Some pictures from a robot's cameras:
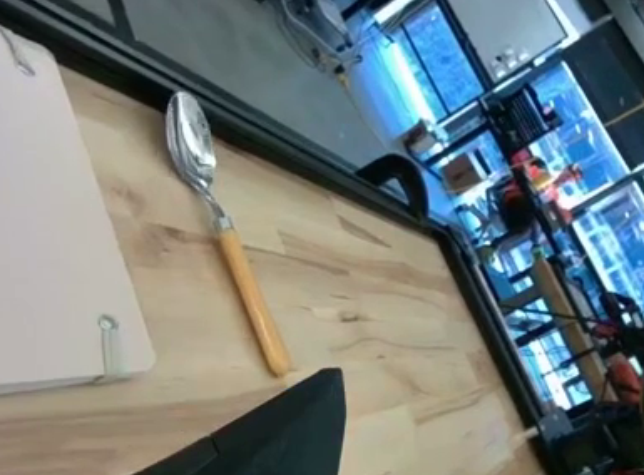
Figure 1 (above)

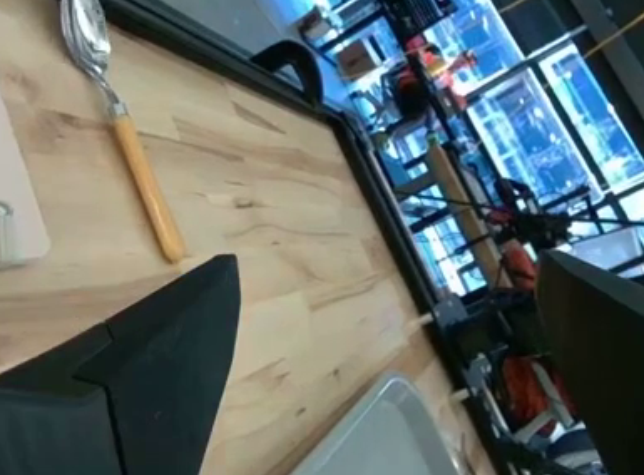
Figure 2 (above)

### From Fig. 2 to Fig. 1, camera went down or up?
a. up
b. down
a.

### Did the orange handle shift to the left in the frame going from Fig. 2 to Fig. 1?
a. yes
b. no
b.

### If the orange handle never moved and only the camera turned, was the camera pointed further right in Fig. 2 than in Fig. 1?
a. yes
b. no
a.

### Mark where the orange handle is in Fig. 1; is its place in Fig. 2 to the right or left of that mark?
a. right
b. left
b.

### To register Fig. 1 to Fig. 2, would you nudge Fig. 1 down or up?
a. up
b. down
a.

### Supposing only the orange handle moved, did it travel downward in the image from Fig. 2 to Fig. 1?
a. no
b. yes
b.

